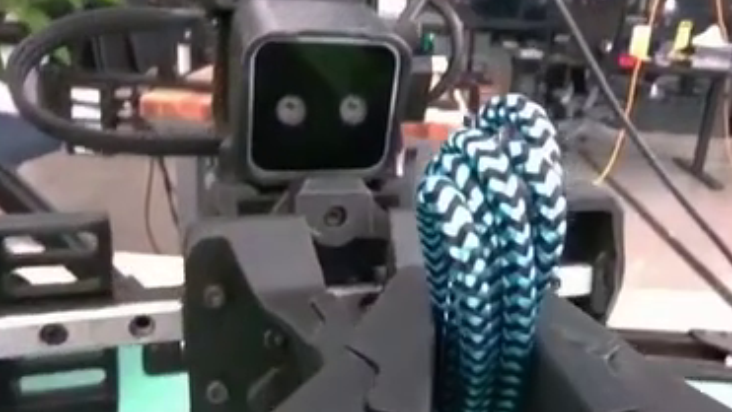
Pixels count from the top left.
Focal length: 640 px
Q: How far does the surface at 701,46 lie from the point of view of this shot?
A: 354.0 cm from the camera.
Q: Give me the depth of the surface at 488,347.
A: The camera is 8.0 cm from the surface at 488,347.
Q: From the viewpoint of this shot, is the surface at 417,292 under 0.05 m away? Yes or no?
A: no
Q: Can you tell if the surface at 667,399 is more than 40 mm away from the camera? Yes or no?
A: yes
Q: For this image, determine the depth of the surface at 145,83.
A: 162.5 cm or so.
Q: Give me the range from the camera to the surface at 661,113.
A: 407.0 cm from the camera.
